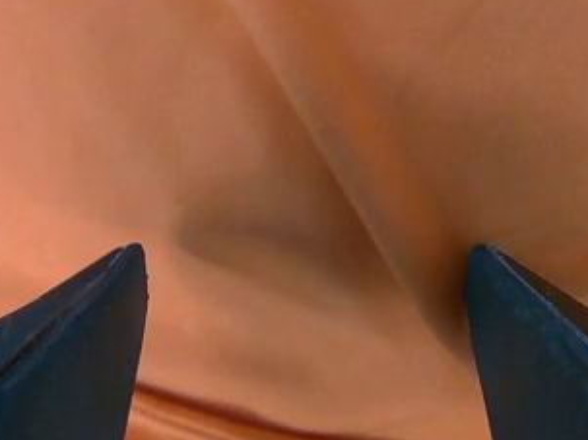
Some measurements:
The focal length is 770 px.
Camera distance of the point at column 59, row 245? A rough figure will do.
0.17 m
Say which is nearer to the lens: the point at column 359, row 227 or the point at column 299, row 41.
the point at column 299, row 41
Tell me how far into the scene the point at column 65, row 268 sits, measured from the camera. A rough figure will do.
0.17 m
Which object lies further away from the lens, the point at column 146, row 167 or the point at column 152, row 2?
the point at column 146, row 167
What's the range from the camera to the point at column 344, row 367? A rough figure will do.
0.17 m
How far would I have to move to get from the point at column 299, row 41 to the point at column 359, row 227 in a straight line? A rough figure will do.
0.04 m
